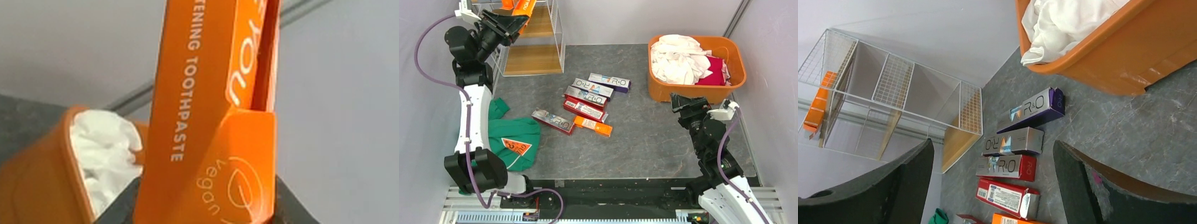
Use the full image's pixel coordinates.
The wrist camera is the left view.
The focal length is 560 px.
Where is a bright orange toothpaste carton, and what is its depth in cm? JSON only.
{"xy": [225, 39], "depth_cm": 12.3}
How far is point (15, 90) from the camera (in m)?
0.896
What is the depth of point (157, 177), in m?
0.111
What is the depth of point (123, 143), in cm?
82.4
